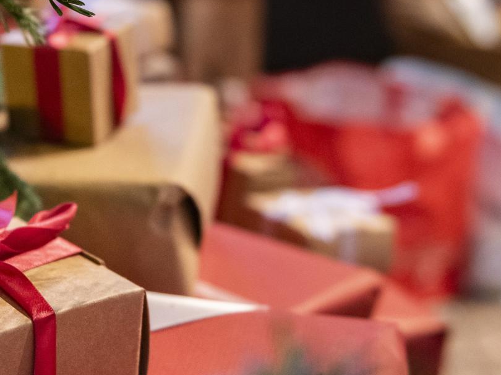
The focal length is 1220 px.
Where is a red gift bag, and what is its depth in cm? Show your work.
Pixel: (390, 157)
Opposite edges: (310, 69), (467, 252)
Size in pixels = √((467 − 310)² + (252 − 69)²) = 241 px
Physical size ≈ 29.8 cm
Depth = focal length × physical size ÷ size in pixels = 1220 × 29.8 ÷ 241 = 150.9 cm
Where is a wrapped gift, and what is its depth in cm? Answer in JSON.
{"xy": [104, 186], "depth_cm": 62.6}
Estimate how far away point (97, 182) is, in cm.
62.7
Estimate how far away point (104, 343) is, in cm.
50.7
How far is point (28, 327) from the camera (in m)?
0.481
